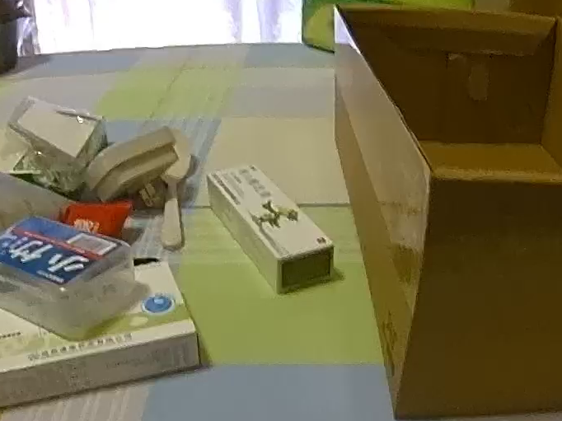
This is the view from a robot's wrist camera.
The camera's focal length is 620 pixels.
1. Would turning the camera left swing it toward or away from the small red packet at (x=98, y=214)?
Toward.
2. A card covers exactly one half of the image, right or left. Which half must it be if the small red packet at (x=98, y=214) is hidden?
Left.
